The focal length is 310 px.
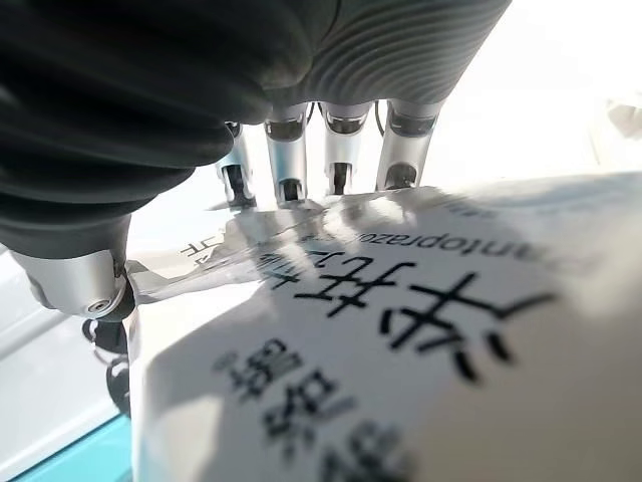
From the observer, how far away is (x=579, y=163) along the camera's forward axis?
78.1 cm

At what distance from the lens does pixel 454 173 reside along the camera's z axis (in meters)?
0.783

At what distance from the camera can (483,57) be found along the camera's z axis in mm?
750
